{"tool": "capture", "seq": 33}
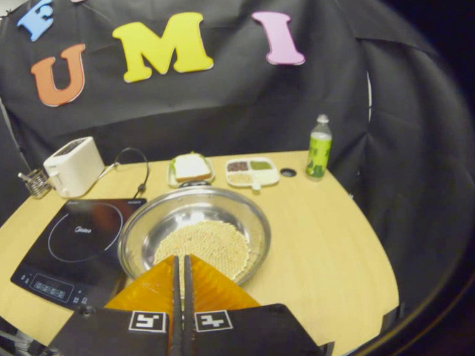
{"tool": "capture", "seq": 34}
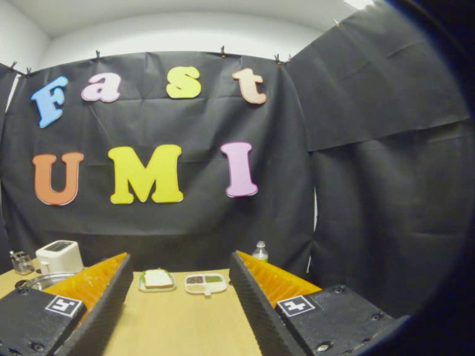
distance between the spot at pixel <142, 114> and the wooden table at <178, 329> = 108.0 cm
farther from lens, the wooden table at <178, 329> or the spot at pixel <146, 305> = The spot at pixel <146, 305>
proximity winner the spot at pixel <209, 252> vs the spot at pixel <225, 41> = The spot at pixel <209, 252>
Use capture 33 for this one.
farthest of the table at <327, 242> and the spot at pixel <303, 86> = The spot at pixel <303, 86>
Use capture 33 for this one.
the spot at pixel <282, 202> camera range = 53.4 cm
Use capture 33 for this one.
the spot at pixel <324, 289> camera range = 30.3 cm
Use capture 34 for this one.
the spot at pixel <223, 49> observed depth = 115.4 cm
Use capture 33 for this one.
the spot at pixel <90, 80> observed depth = 57.7 cm
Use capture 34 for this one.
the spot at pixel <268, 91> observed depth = 117.8 cm
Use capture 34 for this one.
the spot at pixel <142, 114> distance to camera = 92.1 cm
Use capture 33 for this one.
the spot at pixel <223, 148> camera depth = 87.5 cm
